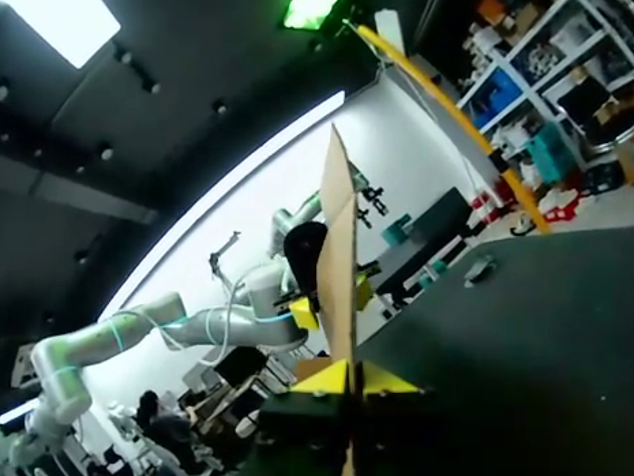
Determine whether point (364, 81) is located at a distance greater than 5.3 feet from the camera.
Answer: yes
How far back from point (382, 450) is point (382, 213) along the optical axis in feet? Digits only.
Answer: 5.2
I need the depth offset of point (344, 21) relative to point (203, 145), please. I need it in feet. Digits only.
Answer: -8.2
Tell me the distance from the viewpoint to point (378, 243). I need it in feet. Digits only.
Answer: 10.4
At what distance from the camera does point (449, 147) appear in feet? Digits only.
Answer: 10.5
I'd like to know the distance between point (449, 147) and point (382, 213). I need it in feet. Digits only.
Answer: 7.4
